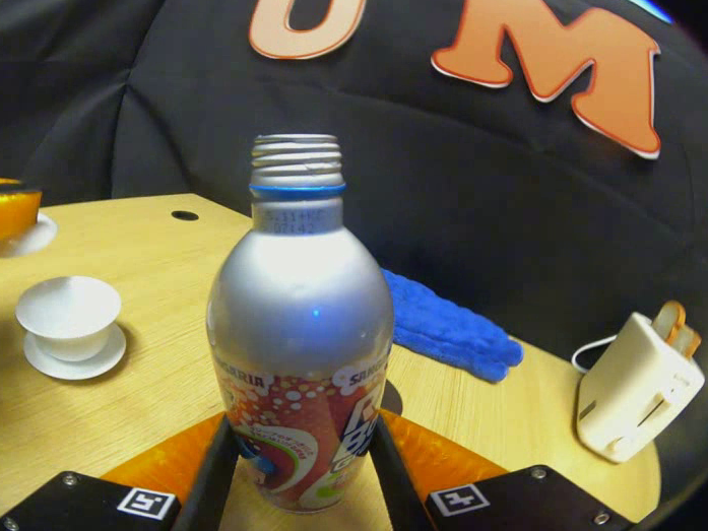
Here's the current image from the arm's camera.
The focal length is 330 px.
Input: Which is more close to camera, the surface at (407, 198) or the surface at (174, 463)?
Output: the surface at (174, 463)
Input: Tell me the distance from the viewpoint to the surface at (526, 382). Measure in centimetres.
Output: 35.8 cm
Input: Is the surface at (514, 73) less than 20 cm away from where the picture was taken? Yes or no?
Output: no
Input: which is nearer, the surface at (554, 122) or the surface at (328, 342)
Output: the surface at (328, 342)
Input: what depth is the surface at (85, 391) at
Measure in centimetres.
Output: 15.8 cm
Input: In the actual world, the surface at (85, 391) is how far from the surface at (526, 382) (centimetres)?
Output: 46.4 cm
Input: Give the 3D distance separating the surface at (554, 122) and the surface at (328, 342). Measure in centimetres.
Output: 45.6 cm
